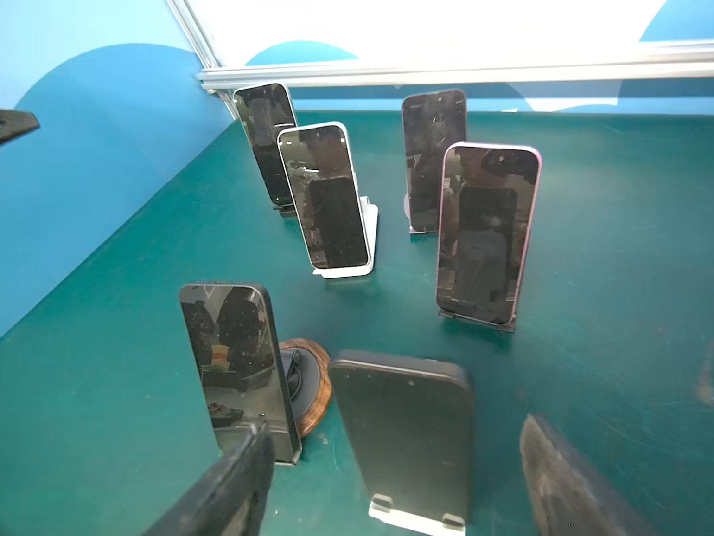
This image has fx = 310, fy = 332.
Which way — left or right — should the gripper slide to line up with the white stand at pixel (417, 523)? Right.
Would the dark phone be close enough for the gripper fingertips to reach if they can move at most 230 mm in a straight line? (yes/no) Yes.
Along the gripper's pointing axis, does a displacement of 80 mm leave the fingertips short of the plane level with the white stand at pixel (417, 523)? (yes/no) No.
